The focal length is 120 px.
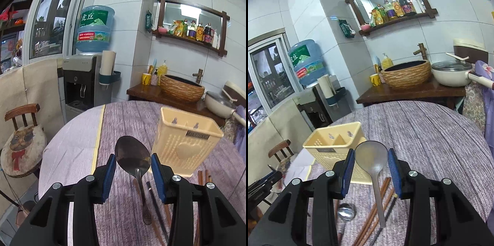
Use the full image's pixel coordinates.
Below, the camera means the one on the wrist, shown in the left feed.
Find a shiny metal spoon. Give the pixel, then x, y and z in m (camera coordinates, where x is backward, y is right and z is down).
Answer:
(133,153), at (-0.118, 0.011, 0.032)

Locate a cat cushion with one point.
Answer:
[23,146]

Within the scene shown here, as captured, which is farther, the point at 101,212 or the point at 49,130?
the point at 49,130

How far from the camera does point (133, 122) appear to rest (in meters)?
0.46

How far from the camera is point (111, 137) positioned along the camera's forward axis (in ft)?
1.24

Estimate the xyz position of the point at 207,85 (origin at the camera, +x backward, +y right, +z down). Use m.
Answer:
(-0.901, 0.838, -0.391)

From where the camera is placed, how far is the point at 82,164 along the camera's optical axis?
0.28 m

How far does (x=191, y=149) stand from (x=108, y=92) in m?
0.84

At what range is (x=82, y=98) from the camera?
32.73 inches

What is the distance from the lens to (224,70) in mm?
728

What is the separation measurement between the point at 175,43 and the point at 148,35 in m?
0.29

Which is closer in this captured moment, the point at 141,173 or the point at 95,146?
the point at 141,173

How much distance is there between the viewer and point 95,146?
33.6cm

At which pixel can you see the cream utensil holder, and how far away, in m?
(186,144), 0.199 m

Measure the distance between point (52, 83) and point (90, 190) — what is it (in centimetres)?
93.1

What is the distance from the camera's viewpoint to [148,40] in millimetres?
890

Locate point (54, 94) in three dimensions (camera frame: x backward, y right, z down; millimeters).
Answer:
(-801, -557, -229)

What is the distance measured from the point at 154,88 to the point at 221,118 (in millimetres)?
628

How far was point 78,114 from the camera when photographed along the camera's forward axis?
878mm

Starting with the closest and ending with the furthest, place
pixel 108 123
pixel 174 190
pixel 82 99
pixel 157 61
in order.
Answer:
pixel 174 190
pixel 108 123
pixel 82 99
pixel 157 61
